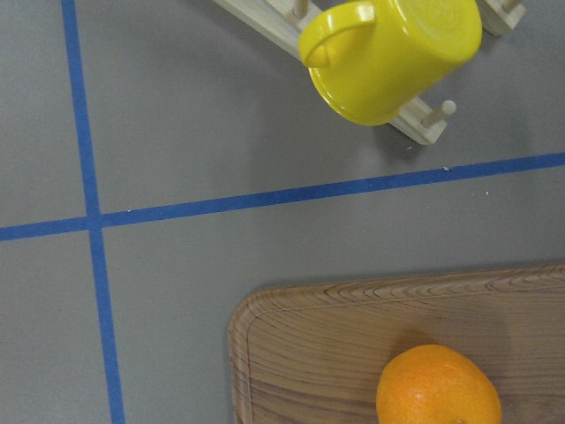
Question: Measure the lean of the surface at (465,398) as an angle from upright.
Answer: 68°

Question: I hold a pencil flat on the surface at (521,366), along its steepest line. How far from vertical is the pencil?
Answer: 90°

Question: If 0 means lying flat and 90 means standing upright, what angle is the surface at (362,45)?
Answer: 57°

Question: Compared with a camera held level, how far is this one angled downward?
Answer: 89°

